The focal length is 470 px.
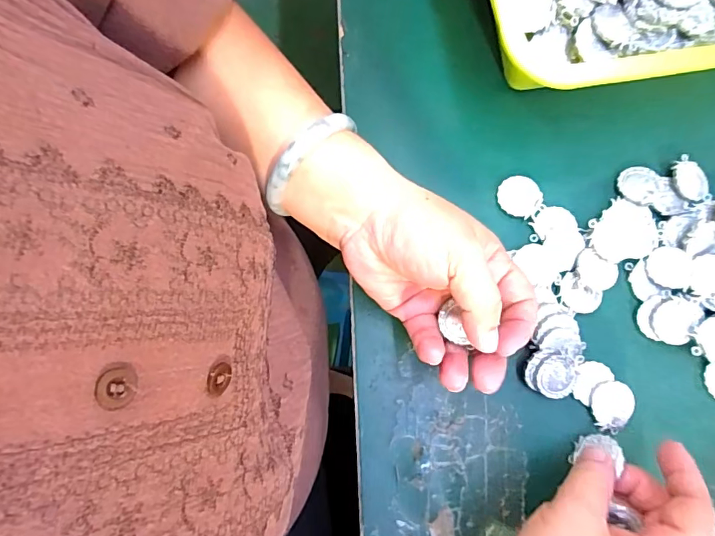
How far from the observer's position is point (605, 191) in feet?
1.035

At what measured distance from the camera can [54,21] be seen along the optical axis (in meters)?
0.161

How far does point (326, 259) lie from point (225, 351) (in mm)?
354

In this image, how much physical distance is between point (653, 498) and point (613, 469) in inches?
0.94

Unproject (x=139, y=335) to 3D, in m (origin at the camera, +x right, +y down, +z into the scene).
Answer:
(-0.073, 0.023, 0.156)

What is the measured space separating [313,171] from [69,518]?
0.175 metres

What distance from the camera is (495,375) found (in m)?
0.243

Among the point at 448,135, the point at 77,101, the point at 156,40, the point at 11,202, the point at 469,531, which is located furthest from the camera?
the point at 448,135

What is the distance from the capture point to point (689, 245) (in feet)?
0.978

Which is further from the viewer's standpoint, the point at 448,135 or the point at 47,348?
the point at 448,135

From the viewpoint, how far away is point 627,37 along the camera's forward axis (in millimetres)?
266

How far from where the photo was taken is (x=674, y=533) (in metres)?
0.213

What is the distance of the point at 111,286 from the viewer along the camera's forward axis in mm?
149

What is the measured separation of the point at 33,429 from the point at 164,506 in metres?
0.049

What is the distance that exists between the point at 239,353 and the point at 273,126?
128mm

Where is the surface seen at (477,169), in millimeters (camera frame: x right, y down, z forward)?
(82, -67, 316)

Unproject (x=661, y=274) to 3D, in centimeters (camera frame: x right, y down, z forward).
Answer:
(19.6, 0.4, 30.1)

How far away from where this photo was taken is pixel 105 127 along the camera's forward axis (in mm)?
154

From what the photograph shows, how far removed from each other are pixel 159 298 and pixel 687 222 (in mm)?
322

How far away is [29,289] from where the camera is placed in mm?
133

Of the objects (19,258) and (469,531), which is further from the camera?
(469,531)

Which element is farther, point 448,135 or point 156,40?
point 448,135

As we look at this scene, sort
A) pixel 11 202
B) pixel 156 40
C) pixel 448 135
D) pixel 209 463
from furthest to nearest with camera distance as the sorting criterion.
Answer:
pixel 448 135, pixel 156 40, pixel 209 463, pixel 11 202
